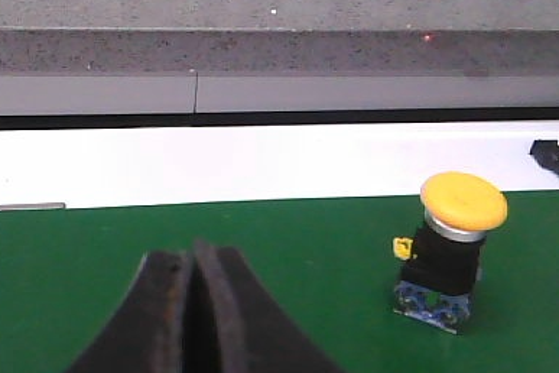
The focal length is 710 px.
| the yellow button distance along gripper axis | 8.1 inches |
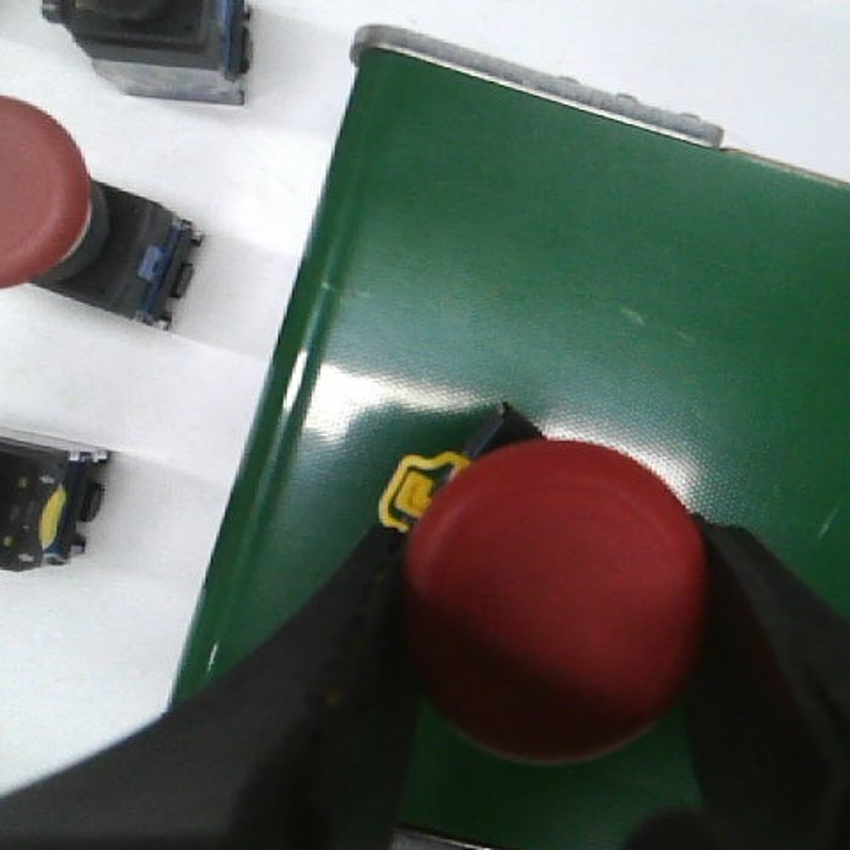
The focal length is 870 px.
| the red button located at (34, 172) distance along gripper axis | 3.0 inches |
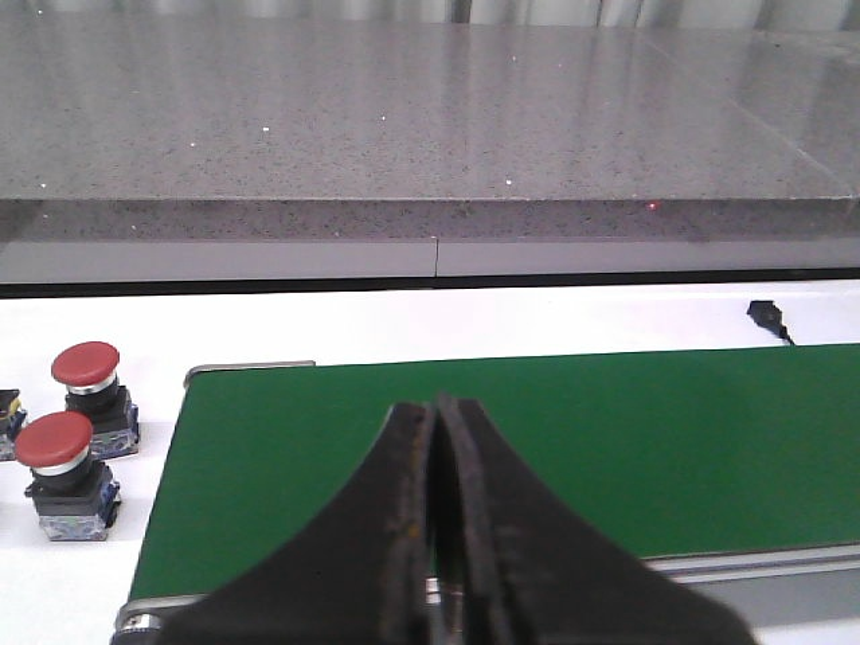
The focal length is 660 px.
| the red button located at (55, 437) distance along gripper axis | 8.4 inches |
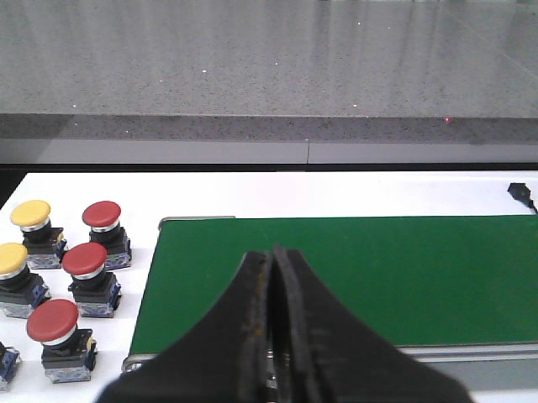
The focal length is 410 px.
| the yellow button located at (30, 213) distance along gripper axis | 11.7 inches |
